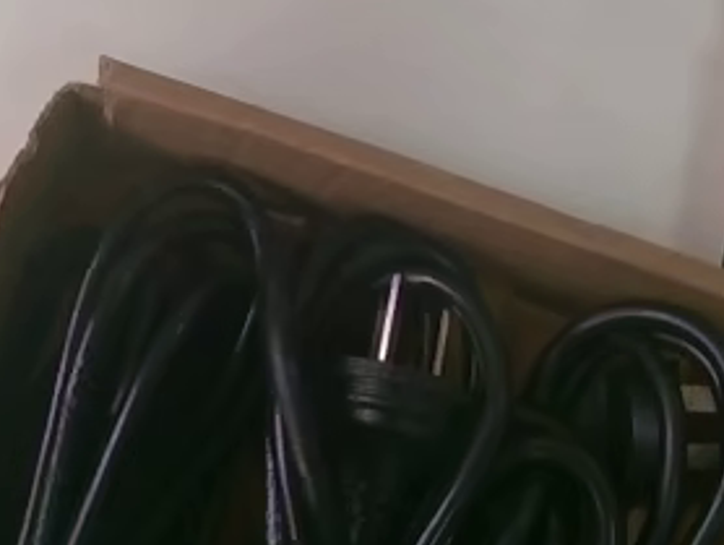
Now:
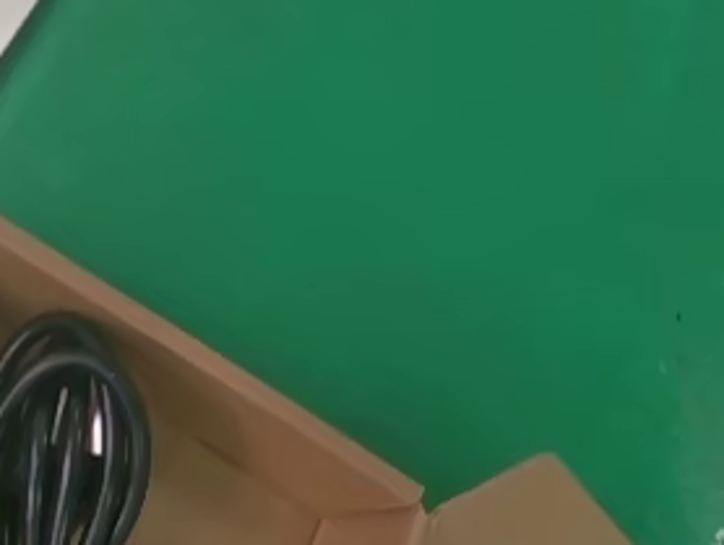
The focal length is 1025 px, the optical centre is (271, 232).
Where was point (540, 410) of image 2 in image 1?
out of view
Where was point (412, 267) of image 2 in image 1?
out of view
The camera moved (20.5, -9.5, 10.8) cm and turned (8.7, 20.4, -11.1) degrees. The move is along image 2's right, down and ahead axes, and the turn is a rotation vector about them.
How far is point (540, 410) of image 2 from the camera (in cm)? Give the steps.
Match in image 1: out of view, so can't triangulate
Depth by eye: about 44.7 cm
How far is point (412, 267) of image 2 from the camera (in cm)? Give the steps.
Match in image 1: out of view, so can't triangulate
Depth by eye: about 42.9 cm
